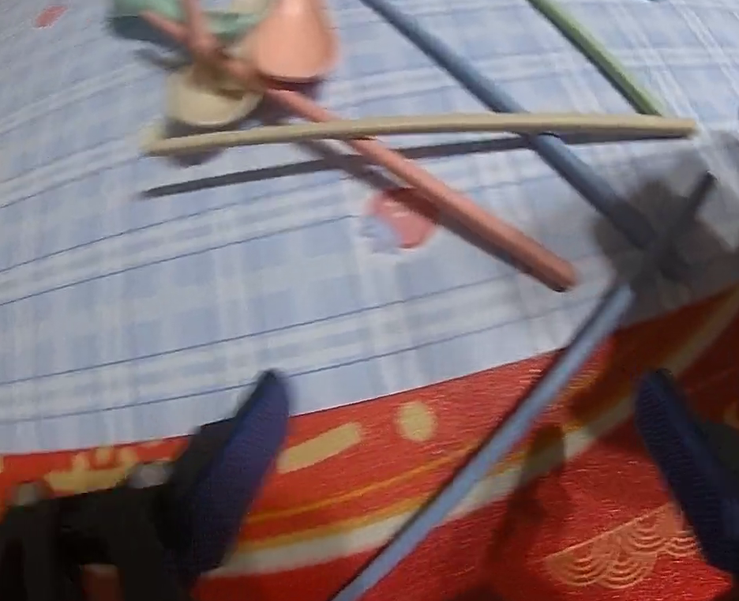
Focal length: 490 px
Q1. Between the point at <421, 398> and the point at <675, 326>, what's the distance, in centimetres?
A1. 9.5 centimetres

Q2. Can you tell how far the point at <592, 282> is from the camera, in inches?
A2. 6.2 inches

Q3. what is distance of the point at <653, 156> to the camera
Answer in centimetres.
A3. 17.3 centimetres

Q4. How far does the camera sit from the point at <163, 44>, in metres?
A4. 0.211 metres

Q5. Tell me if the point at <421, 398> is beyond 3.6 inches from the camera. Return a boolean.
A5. true

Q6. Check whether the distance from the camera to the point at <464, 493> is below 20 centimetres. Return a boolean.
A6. true

